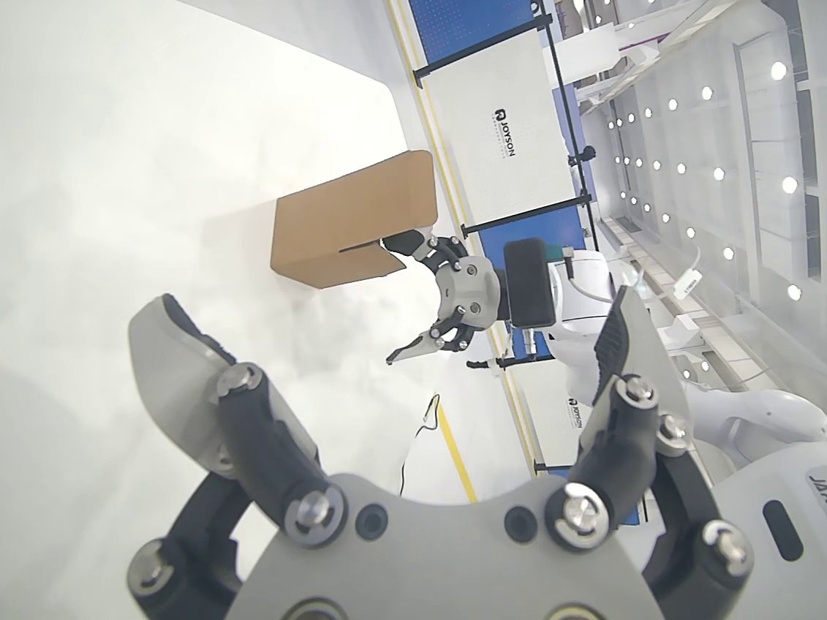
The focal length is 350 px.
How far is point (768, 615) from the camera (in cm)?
27.5
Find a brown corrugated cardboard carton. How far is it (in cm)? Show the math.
Location: (330, 228)
Edges: (339, 178), (375, 276)
Apparent span = √((375 - 339)² + (276 - 178)²) = 104 px
True span ≈ 10.3 cm
Distance from the camera = focal length · true span / apparent span = 350 · 10.3 / 104 = 34.7 cm
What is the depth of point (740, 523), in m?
0.36
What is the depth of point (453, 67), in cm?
276.2
